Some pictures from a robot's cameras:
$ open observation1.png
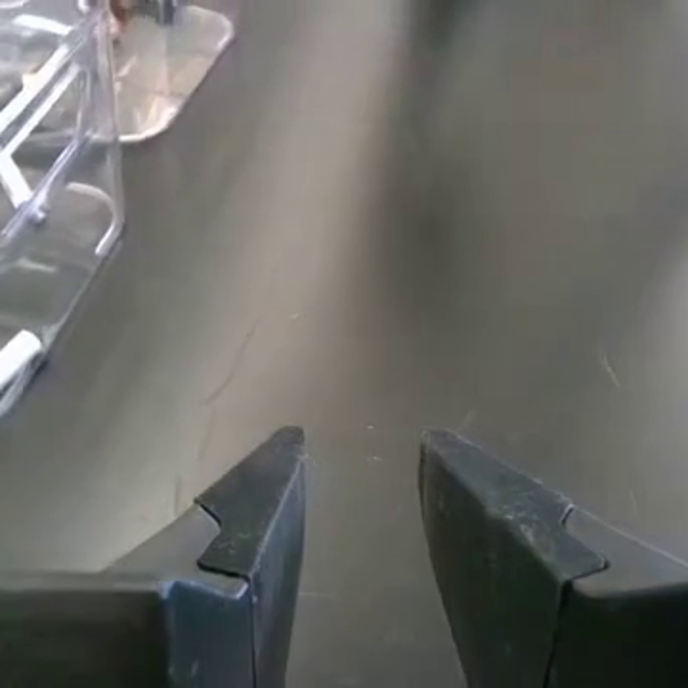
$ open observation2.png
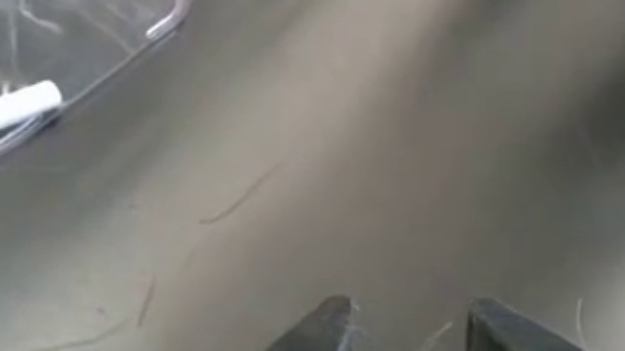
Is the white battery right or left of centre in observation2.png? left
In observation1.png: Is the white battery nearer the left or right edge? left
